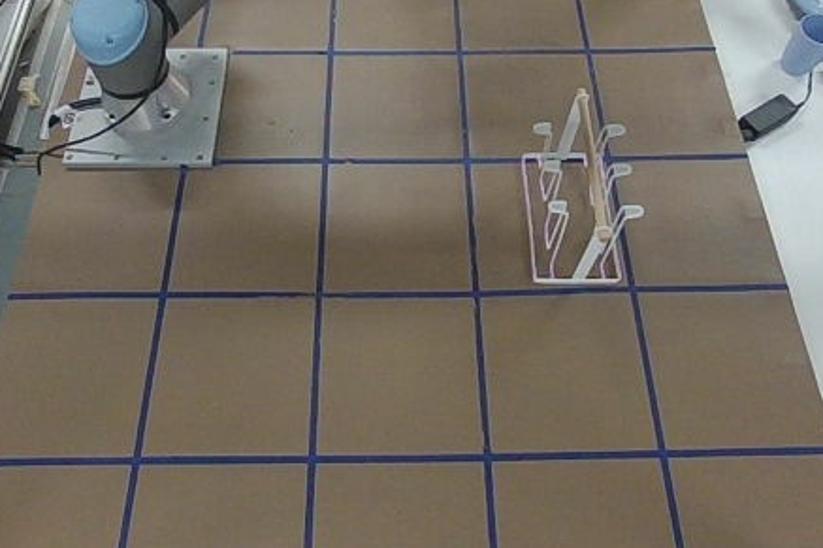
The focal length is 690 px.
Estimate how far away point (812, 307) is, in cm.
112.5
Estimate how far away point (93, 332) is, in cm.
103.4
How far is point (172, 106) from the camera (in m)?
1.171
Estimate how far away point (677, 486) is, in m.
0.925
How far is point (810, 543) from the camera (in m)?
0.887
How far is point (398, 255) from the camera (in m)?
1.095
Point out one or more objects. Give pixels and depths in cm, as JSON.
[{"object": "black power adapter", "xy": [758, 121], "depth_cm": 128.2}, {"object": "white wire cup rack", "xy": [573, 225], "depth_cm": 111.6}, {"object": "blue cup on desk", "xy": [818, 34], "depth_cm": 130.9}]
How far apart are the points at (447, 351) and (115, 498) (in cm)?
49.0
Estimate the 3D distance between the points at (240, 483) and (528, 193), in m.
0.616
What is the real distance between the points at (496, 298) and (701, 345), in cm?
30.4
